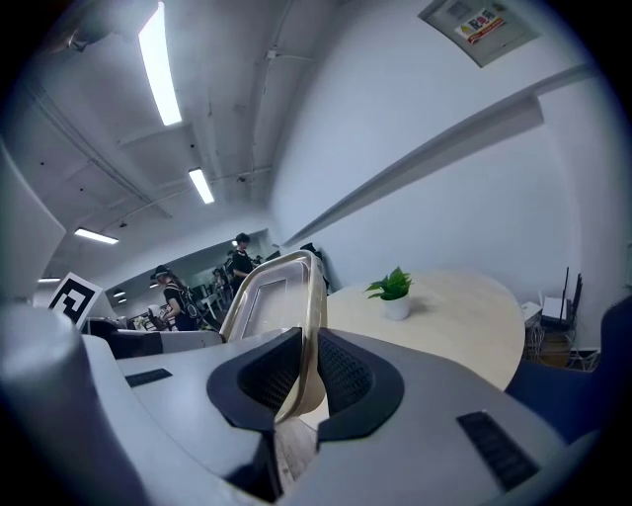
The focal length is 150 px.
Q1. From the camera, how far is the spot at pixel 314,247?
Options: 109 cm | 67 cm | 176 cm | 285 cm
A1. 285 cm

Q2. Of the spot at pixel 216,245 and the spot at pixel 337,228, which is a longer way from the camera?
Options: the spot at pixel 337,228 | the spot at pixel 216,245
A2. the spot at pixel 216,245

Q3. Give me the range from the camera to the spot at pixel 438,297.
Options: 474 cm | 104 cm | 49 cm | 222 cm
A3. 49 cm

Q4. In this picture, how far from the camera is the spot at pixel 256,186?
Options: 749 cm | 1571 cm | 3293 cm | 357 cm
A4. 357 cm

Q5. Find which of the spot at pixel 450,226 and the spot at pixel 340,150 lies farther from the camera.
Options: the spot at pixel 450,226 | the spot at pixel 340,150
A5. the spot at pixel 340,150

